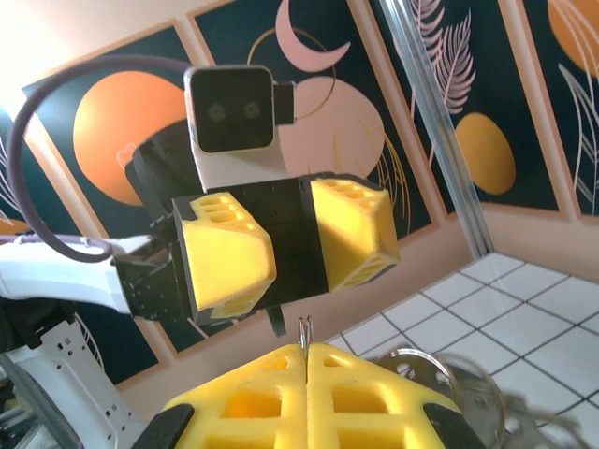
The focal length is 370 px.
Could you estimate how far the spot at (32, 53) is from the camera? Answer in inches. The camera is 26.4 in from the spot at (32, 53).
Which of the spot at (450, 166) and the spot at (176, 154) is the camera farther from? The spot at (450, 166).
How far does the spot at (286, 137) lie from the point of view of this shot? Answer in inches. Looks like 31.1 in.
